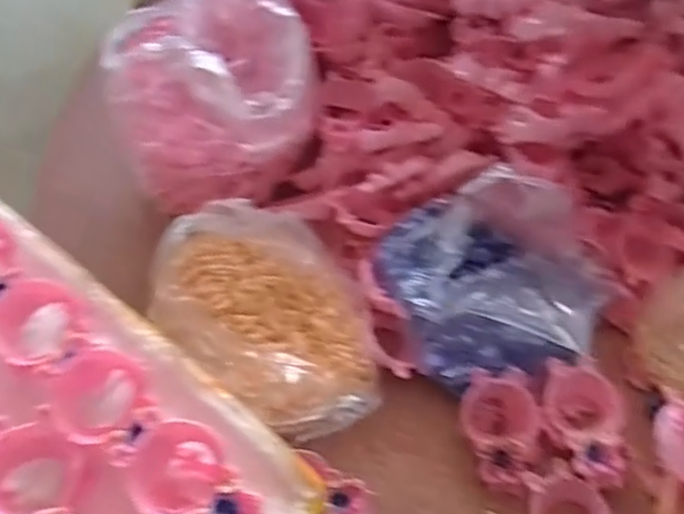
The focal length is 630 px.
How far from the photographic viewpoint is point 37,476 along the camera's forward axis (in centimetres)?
41.1

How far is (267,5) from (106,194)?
0.280m

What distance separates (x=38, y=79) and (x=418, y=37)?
147.1 cm

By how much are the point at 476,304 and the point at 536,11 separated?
0.292 m

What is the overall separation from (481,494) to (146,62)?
0.476 m

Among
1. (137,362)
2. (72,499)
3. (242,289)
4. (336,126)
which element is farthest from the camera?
(336,126)

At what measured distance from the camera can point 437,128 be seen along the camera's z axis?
64.6cm

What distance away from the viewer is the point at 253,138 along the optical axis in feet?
1.933

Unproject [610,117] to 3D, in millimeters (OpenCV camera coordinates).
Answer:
(253, -134, 618)

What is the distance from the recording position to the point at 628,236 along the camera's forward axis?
67.2 cm

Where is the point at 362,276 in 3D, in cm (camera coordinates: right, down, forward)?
(1.8, 1.8, 60.9)

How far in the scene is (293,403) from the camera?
0.540 meters

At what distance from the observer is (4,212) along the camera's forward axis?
19.56 inches

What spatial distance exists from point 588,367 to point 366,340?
19.4cm

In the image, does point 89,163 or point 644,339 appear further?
point 89,163

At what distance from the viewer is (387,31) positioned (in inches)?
27.71

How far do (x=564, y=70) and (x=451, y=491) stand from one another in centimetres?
40.4

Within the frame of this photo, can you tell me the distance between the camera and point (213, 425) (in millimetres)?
422

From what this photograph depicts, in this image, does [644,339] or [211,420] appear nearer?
[211,420]

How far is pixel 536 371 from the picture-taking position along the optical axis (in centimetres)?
57.5

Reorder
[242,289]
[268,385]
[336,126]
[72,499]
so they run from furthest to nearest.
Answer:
[336,126] → [242,289] → [268,385] → [72,499]

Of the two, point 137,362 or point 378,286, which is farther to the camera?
point 378,286

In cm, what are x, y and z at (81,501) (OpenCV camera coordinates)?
(-16.6, 15.4, 39.2)
